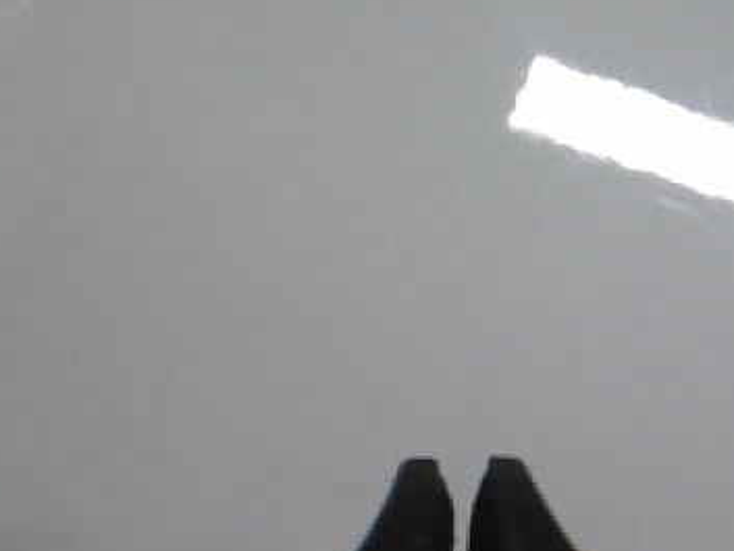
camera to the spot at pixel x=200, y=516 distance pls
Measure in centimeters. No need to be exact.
roughly 31 centimeters
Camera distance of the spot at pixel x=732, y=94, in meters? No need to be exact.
roughly 0.38 meters
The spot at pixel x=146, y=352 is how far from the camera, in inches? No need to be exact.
roughly 13 inches
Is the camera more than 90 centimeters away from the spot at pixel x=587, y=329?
no
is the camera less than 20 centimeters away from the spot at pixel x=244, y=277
no
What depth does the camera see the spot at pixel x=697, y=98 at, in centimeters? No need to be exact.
roughly 38 centimeters
